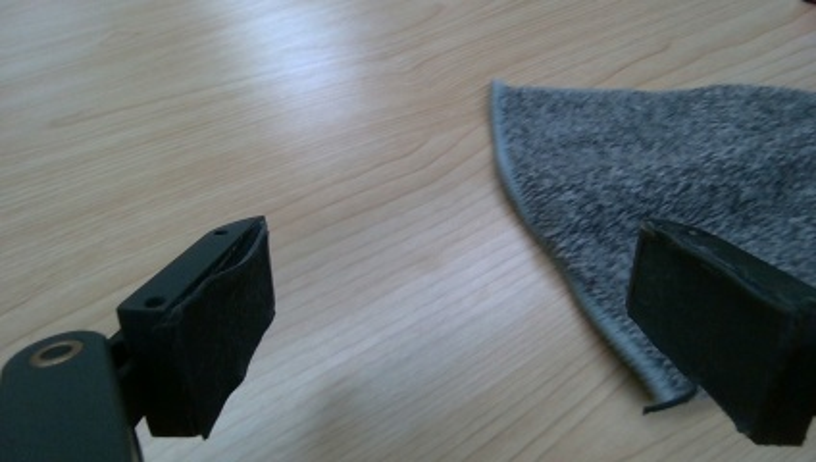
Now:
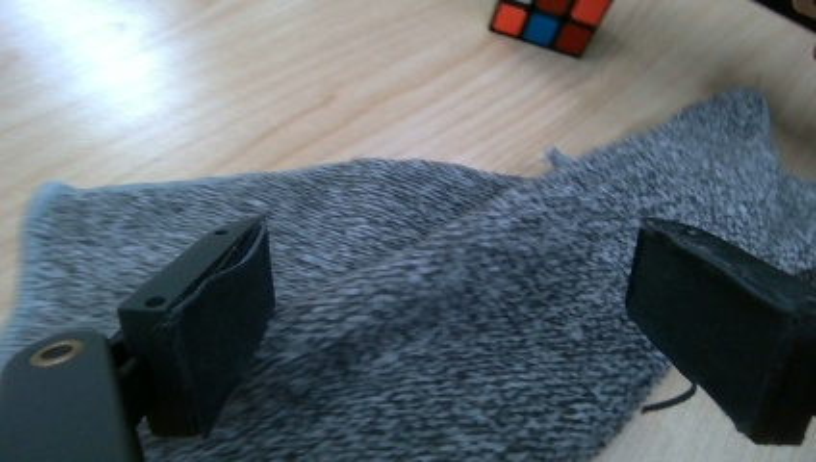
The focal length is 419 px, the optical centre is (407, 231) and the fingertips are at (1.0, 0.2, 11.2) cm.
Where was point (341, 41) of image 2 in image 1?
[667, 6]
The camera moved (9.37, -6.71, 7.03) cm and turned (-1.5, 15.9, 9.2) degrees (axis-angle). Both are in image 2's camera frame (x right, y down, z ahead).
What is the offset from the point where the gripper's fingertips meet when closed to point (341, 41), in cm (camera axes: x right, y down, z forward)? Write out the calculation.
Match in image 1: (667, 6)
Lens distortion: small
Corrected for the turn = (667, 6) rotated by (1.5, -15.9, -9.2) degrees = (495, -10)
Shift in x = 495 - 341 = 154 px
Pixels from centre = 495 - 407 = 88 px
Depth = (focal length * move right - pixels from centre * move ahead) / shift = (419 * 9.37 - 88 * 7.03) / 154 = (3926.03 - 618.64) / 154 = 3307.39 / 154 = 21.5 cm
Right of the camera = (x - centre x) * depth / focal length = (341 - 407) * 21.5 / 419 = -3.4 cm
Down from the camera = (y - centre y) * depth / focal length = (41 - 231) * 21.5 / 419 = -9.7 cm
From the fingertips = (right, down, depth) - fingertips = (-3.4, -9.7, 21.5) - (1.0, 0.2, 11.2) = (-4.4, -9.9, 10.3) cm
Between the fingers? no
